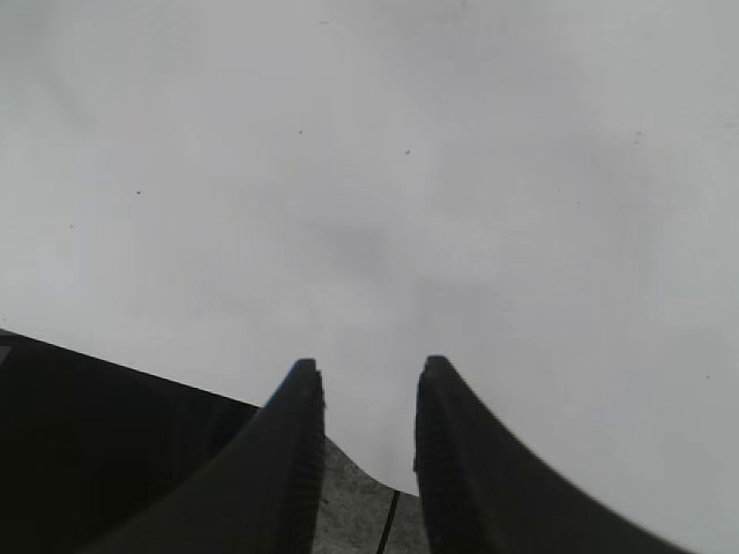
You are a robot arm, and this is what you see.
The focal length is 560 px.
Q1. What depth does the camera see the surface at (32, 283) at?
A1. 24.1 centimeters.

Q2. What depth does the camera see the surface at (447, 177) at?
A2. 20.8 centimeters.

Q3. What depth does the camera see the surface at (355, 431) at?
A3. 26.5 centimeters.

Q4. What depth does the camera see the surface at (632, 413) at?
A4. 24.9 centimeters.

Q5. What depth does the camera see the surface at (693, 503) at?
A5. 27.0 centimeters.

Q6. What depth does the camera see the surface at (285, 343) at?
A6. 24.6 centimeters.

